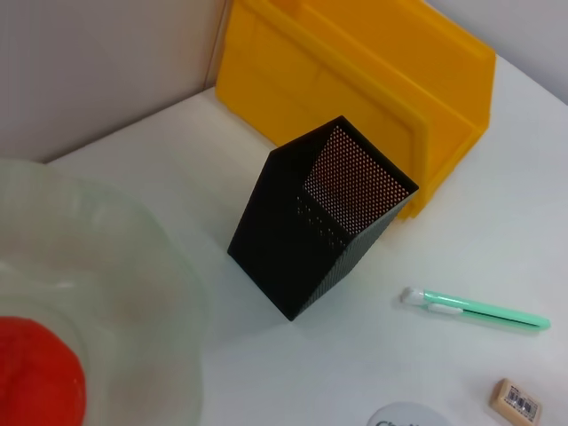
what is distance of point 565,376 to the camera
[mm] About 430mm
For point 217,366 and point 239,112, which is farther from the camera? Point 239,112
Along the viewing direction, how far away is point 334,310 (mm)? About 402mm
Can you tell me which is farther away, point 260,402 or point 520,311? Point 520,311
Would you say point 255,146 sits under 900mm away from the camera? Yep
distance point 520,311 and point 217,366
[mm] About 265mm
